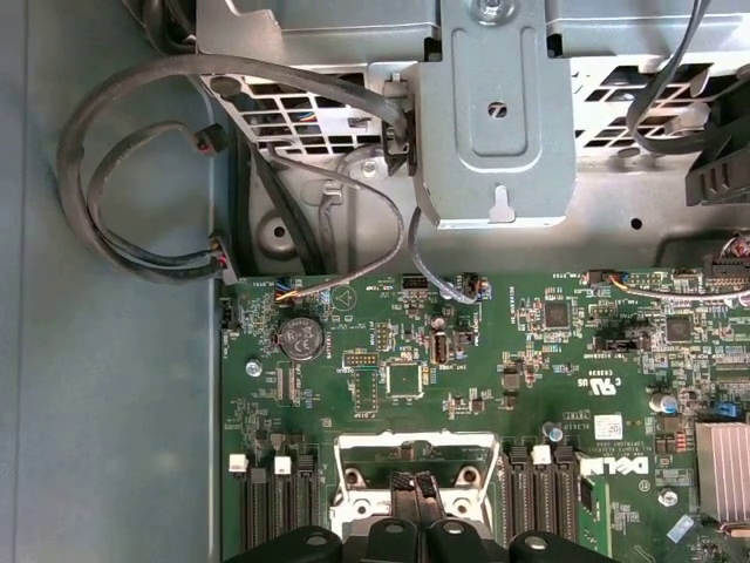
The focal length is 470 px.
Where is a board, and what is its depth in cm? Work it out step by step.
Position in the image: (571, 352)
Opposite edges: (221, 413), (696, 419)
Size in the image = √((696 - 221)² + (419 - 413)²) = 475 px
Actual size ≈ 22.6 cm
Distance from the camera = focal length × actual size / size in the image = 470 × 22.6 / 475 = 22.4 cm
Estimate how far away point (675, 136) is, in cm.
20.8
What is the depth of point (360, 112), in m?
0.187
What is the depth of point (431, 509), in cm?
12.7
